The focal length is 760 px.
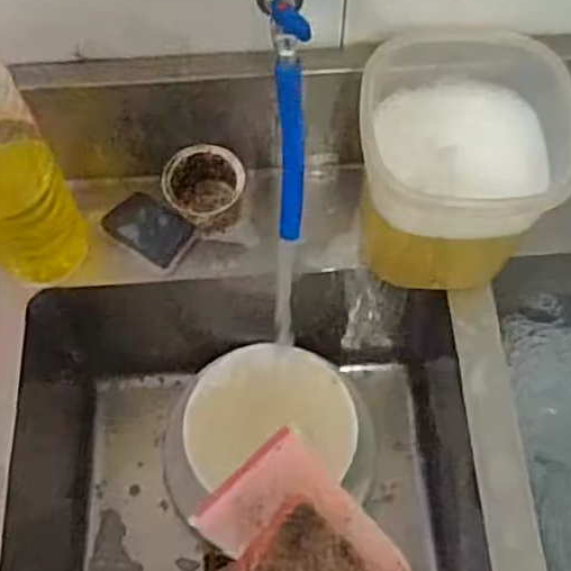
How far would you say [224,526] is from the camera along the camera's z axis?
1.566 ft

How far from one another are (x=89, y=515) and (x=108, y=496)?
28 millimetres

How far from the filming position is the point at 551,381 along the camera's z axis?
0.726 m

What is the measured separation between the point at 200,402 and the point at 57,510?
0.213m

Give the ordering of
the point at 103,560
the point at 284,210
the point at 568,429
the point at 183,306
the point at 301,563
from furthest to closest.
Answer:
1. the point at 183,306
2. the point at 103,560
3. the point at 568,429
4. the point at 284,210
5. the point at 301,563

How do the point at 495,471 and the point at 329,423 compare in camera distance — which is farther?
the point at 329,423

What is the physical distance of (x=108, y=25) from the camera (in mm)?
625

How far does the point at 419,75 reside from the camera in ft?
2.101

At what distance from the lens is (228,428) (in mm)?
768

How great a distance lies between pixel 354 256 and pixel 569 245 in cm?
22.2

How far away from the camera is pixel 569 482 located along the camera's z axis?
68.9 centimetres

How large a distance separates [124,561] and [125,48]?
0.549 m

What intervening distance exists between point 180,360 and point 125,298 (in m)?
0.103

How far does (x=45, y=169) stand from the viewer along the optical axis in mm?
598

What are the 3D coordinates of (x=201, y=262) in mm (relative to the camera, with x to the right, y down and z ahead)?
(-80, -22, 723)

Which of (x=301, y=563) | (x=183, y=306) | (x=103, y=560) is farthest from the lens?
(x=183, y=306)

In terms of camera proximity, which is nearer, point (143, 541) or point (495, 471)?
point (495, 471)

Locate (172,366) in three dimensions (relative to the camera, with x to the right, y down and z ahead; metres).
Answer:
(-0.138, 0.099, 0.929)

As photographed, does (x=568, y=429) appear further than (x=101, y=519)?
No

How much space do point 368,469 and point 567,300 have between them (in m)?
0.271

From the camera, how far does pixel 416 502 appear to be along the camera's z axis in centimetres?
85.9

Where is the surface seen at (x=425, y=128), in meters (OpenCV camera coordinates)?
(0.118, -0.133, 0.633)

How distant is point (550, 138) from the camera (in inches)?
23.75
